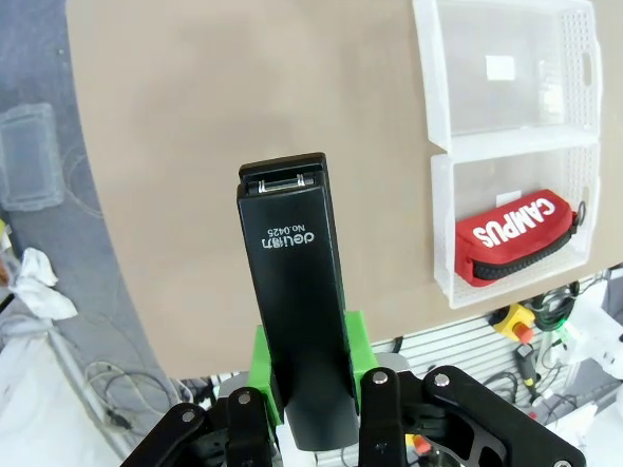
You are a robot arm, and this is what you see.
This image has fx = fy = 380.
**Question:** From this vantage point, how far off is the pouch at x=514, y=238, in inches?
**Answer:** 19.6

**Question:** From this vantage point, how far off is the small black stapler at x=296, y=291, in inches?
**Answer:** 4.6

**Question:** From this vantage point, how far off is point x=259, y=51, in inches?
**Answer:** 16.2

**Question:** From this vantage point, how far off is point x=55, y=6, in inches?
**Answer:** 38.0

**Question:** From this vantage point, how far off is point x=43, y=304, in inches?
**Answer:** 52.9

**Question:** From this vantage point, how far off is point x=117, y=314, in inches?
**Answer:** 57.6

